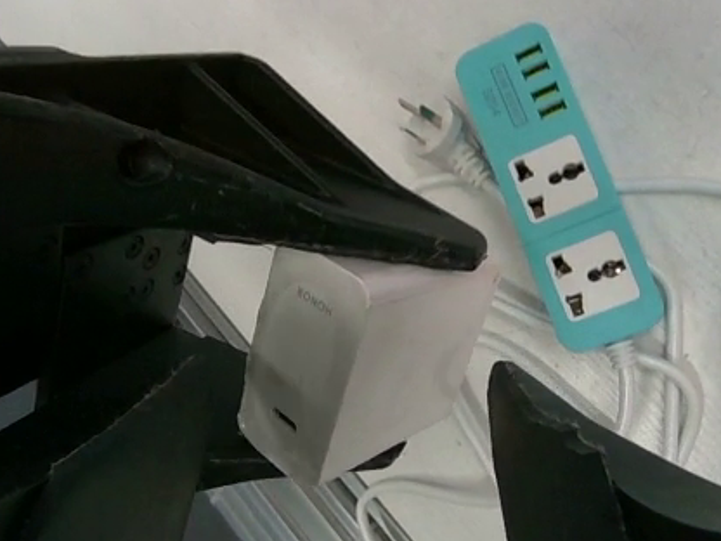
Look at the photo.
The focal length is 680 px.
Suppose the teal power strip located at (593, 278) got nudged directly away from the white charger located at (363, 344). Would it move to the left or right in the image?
Right.
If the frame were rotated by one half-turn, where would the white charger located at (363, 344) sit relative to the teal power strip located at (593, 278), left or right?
Right.
